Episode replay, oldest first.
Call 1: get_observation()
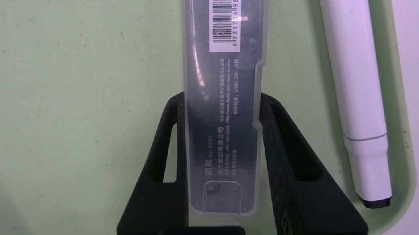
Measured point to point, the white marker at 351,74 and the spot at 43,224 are 197mm apart.
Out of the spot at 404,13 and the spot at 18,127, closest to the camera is the spot at 404,13.
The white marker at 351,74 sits 111mm from the camera.
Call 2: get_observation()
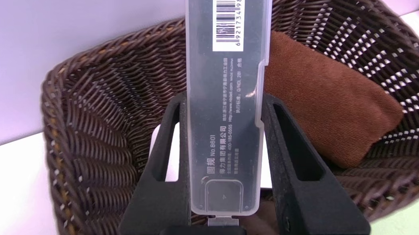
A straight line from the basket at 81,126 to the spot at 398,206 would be 228mm long.
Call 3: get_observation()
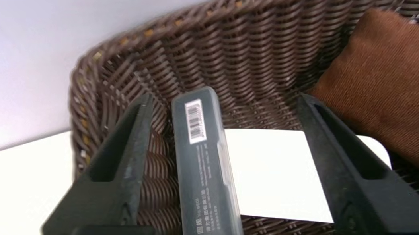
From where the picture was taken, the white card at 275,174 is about 173mm away.
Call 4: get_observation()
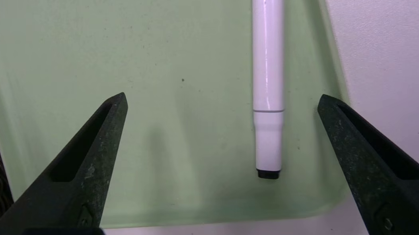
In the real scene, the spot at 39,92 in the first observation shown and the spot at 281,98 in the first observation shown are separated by 129mm, point to point.
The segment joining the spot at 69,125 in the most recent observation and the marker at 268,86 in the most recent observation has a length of 157mm.
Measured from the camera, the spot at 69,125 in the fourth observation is 198mm away.
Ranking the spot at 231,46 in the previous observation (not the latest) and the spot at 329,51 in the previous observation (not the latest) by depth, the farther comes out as the spot at 329,51 in the previous observation (not the latest).
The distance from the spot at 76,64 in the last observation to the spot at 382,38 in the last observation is 193mm.
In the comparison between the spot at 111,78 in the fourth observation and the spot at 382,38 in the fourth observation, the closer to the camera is the spot at 382,38 in the fourth observation.
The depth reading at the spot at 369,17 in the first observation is 104mm.
